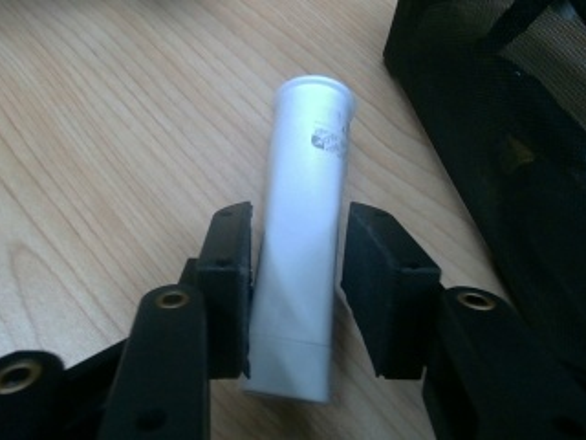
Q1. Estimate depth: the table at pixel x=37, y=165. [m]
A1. Approximately 0.121 meters.

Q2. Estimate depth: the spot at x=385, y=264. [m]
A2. Approximately 0.076 meters.

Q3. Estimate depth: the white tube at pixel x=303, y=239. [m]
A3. Approximately 0.090 meters.

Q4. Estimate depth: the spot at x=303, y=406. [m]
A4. Approximately 0.101 meters.

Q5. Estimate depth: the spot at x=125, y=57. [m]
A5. Approximately 0.148 meters.

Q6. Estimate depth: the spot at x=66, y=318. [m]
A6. Approximately 0.102 meters.

